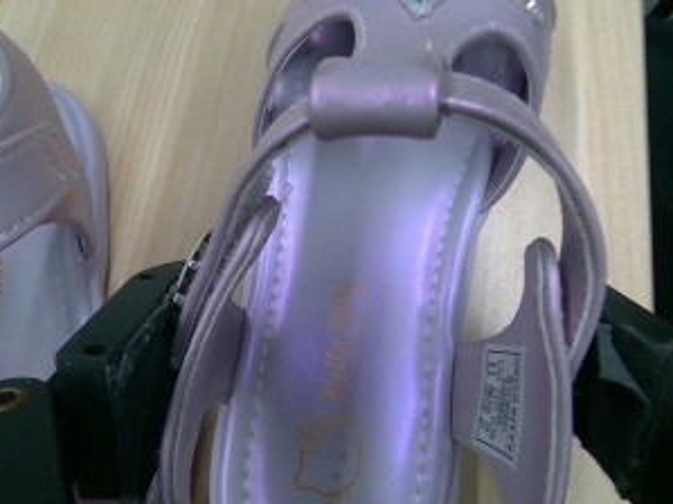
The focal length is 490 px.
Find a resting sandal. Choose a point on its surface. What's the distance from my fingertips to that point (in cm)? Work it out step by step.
Where the fingertips would meet: pixel (359, 302), depth ≈ 11.4 cm
Resting sandal: pixel (336, 367), depth ≈ 9.3 cm
Ahead = object depth - fingertip depth = 9.3 - 11.4 = -2.1 cm
Right of the fingertips ≈ -0.6 cm
Down from the fingertips ≈ 1.1 cm
Straight-line distance = sqrt(ahead^2 + right^2 + down^2) = sqrt((-2.1)^2 + (-0.6)^2 + 1.1^2) = 2.4 cm
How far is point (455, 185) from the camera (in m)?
0.100
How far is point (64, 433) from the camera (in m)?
0.064
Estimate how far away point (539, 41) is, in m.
0.086
